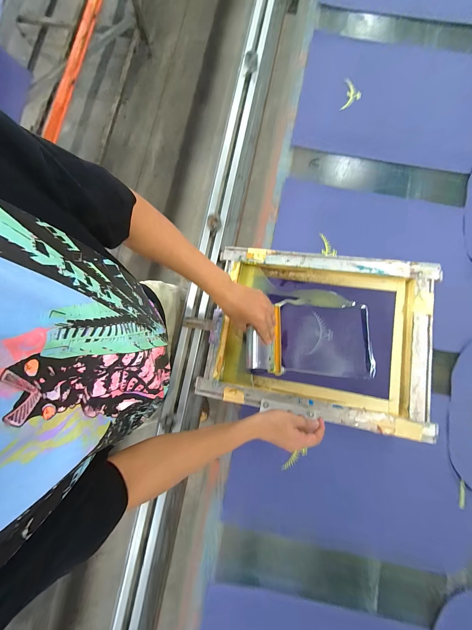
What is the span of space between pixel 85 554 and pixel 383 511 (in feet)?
1.81

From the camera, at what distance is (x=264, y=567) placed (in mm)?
563

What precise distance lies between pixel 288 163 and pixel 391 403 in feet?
2.23

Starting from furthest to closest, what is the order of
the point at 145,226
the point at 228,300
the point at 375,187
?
the point at 375,187 → the point at 228,300 → the point at 145,226

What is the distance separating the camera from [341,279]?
57.7 cm

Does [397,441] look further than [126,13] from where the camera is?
No

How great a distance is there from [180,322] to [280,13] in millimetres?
1044

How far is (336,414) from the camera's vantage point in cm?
49.9

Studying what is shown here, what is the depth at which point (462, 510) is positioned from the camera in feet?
1.70

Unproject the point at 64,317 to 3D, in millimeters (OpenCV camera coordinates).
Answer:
(-166, 3, 228)

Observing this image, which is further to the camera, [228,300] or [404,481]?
[404,481]

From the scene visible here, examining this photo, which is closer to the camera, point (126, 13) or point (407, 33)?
point (407, 33)

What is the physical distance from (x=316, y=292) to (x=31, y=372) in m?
0.54

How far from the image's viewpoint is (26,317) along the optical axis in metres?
0.19

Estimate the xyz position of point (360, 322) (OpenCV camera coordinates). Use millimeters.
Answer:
(294, 18, 555)

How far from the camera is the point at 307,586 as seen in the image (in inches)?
21.22

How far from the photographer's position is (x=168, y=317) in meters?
0.61

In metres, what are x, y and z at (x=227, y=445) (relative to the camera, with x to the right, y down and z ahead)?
(-0.014, 0.229, 0.412)

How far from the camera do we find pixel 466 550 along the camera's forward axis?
49.2cm

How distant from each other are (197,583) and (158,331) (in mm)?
629

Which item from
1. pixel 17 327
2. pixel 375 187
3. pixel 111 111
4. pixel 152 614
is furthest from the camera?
pixel 111 111

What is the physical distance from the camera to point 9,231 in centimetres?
18.4

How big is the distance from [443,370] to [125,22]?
291.8 centimetres
